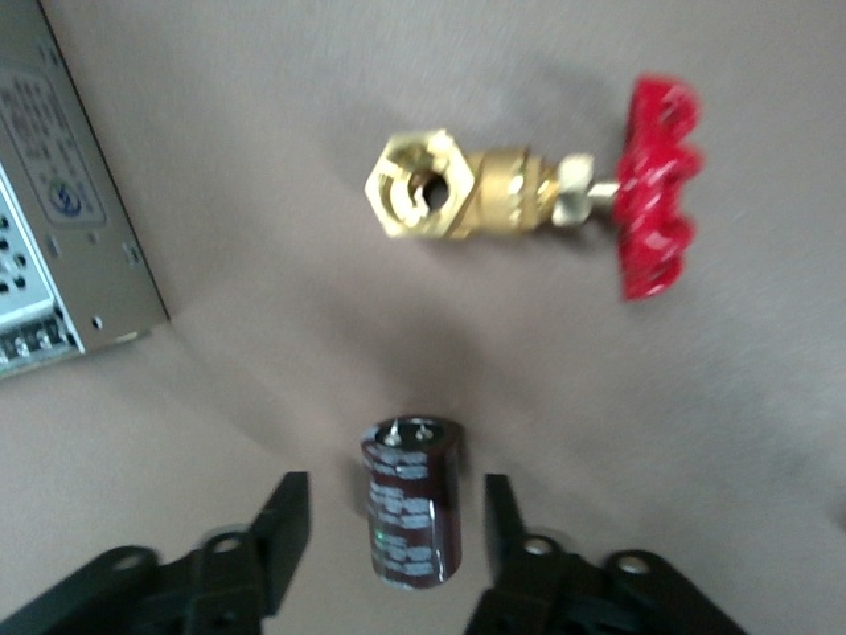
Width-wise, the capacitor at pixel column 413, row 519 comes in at 2.8 centimeters.
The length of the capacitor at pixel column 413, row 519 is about 5.1 centimeters.
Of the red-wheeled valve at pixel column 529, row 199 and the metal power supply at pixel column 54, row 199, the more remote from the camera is the metal power supply.
